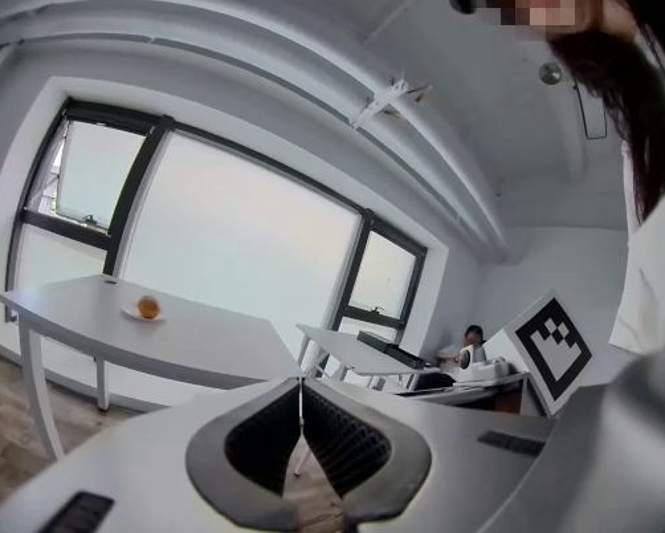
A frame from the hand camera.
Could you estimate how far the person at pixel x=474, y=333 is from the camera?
170 centimeters from the camera.
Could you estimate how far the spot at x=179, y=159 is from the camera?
100 centimeters from the camera.
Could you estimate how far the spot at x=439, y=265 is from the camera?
197 centimeters from the camera.
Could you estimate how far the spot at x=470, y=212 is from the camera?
160 centimeters from the camera.
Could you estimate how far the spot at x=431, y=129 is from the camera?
96 centimeters from the camera.
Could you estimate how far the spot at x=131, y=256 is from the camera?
89 centimeters from the camera.
